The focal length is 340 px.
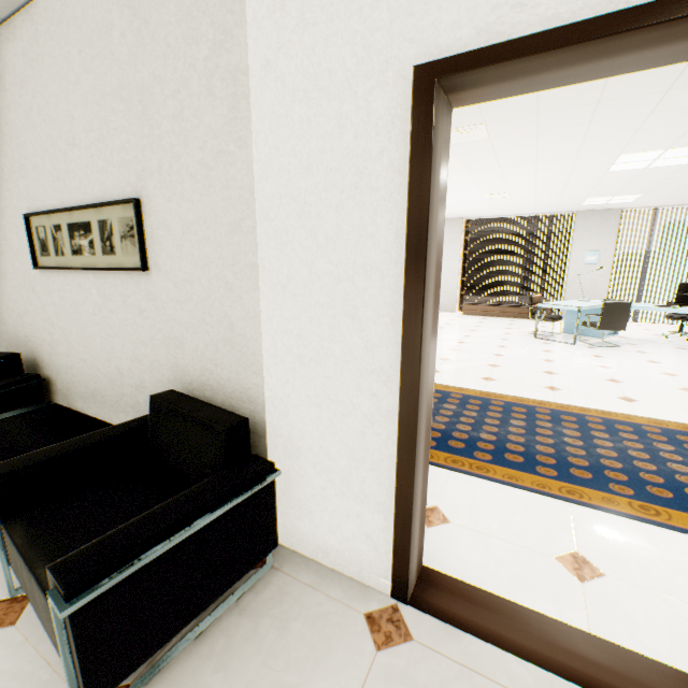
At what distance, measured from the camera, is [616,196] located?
747 cm

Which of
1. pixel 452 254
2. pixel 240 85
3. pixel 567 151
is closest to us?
pixel 240 85

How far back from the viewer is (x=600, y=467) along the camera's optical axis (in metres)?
2.61

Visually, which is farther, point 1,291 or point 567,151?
point 567,151

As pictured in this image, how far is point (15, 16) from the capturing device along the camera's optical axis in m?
2.14

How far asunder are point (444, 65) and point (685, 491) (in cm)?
301

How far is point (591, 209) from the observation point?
360 inches

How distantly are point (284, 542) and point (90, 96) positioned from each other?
8.92 feet

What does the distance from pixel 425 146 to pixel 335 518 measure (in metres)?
1.63

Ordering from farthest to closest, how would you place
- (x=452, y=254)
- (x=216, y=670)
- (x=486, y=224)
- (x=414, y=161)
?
(x=486, y=224) → (x=452, y=254) → (x=216, y=670) → (x=414, y=161)

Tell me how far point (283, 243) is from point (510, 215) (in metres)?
10.7

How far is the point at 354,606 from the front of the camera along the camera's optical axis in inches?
60.7

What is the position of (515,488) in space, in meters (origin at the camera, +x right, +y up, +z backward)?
(1.18, -1.00, -2.37)

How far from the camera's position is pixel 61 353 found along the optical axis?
2.71 metres

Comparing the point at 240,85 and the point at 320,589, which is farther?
the point at 320,589

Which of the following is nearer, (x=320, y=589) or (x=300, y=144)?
(x=300, y=144)

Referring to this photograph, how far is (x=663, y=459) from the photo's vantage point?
2.72 meters

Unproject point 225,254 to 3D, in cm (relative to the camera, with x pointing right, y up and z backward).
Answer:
(-58, 44, -169)

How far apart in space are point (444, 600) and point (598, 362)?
17.8 feet

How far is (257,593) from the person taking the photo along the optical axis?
1.60 m

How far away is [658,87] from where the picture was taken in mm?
2965

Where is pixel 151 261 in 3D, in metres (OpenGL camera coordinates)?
(-1.11, 0.47, -1.97)

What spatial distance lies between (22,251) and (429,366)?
3.25 m
